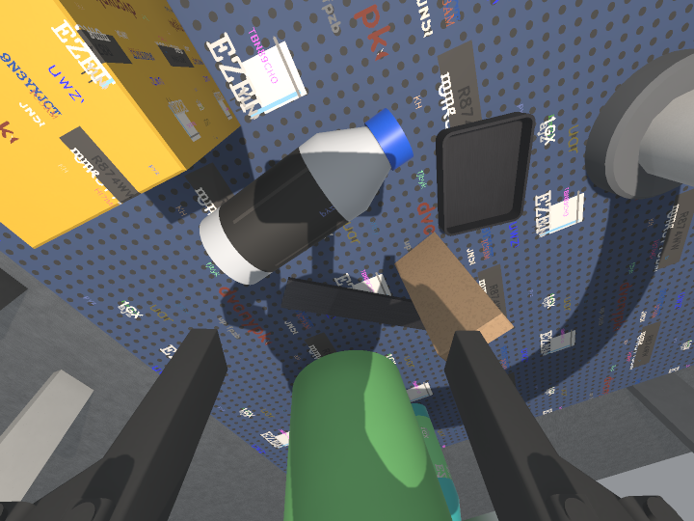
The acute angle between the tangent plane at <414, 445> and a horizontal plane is 88°.
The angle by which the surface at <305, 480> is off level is 89°.
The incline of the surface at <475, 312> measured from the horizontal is 90°.
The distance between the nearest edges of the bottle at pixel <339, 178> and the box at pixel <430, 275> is 6 cm.
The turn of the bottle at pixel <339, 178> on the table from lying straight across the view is 33°.
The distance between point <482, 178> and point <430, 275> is 8 cm.
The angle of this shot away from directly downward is 33°.
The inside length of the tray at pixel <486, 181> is 7 cm.
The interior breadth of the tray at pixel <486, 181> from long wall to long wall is 5 cm.
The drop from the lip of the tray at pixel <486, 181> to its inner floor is 1 cm.
